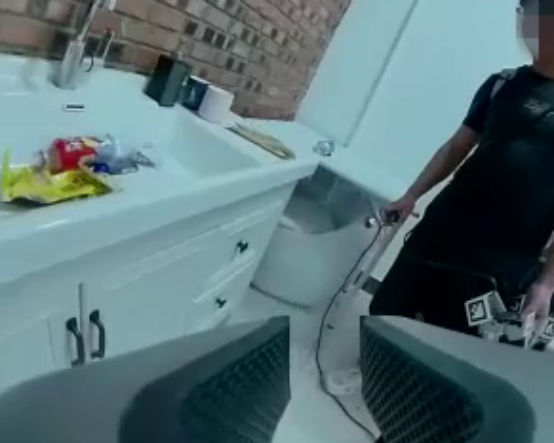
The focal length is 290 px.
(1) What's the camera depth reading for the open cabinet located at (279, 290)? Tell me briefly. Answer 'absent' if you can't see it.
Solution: absent
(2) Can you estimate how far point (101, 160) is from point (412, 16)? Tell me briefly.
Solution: I get 160.1 cm.
